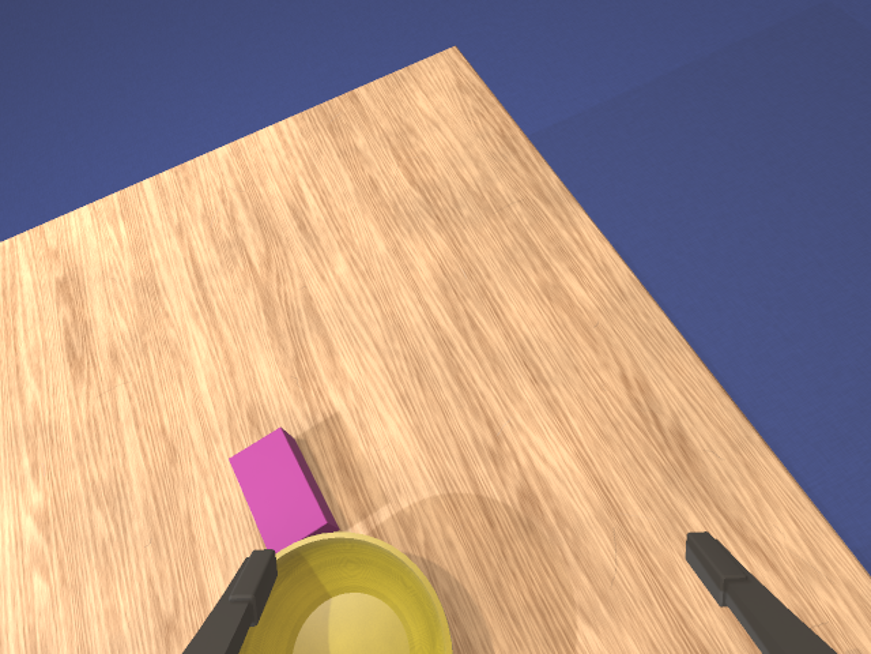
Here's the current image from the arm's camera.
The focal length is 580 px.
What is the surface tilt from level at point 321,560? 56°
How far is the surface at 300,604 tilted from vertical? 50°
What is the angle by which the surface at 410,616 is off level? 40°
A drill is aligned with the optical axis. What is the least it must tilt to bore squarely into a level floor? 29°
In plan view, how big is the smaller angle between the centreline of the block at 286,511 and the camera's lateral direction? 59°
